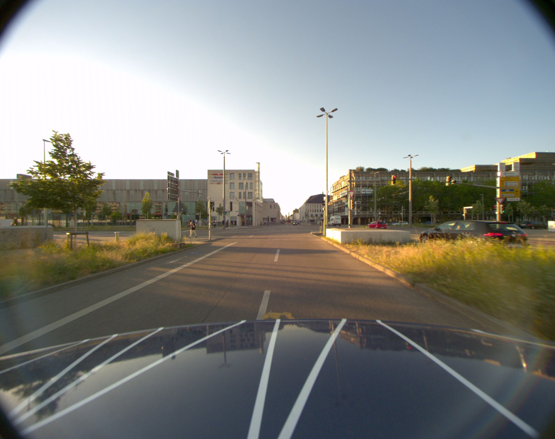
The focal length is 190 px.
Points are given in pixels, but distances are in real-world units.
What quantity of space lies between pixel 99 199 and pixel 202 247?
5.81 meters

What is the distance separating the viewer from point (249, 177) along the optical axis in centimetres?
5965

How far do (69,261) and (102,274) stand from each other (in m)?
2.25

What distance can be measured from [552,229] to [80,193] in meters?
47.8

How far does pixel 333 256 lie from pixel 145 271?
7.25 m

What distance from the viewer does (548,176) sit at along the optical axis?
76.4 metres

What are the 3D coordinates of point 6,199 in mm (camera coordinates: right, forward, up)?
(-97833, 70217, 7887)

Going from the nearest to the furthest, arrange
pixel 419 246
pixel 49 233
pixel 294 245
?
pixel 419 246, pixel 294 245, pixel 49 233

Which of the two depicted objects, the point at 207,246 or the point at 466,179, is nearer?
the point at 207,246

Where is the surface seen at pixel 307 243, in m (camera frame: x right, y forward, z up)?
(1.94, 12.93, -1.45)

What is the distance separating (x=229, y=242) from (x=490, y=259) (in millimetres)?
13591

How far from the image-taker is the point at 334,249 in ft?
33.8

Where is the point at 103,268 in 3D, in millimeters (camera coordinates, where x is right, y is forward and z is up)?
(-5605, 6236, -1505)

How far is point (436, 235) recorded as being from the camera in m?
8.97

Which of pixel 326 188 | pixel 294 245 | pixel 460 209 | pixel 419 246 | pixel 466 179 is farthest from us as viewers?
pixel 460 209

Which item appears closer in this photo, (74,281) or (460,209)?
(74,281)

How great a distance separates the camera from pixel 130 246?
37.2 feet

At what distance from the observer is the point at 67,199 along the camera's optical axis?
30.2 feet

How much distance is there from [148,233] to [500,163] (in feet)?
112

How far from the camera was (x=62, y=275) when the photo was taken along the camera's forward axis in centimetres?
534

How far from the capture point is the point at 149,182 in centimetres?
7195

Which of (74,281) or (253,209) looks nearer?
(74,281)

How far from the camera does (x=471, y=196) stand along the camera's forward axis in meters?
64.8
